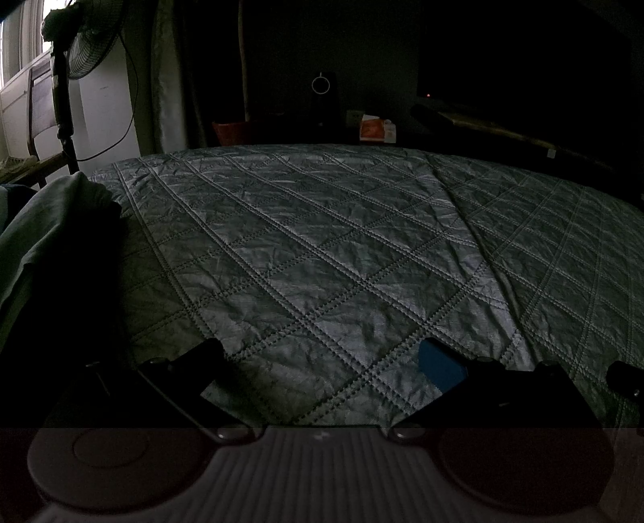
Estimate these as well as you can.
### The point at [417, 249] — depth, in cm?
23.3 centimetres.

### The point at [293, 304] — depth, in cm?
18.5 centimetres.

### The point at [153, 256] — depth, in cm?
22.6 centimetres.

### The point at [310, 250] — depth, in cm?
23.1 centimetres.

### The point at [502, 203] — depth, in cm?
31.1 centimetres.

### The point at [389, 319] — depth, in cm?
17.4 centimetres.

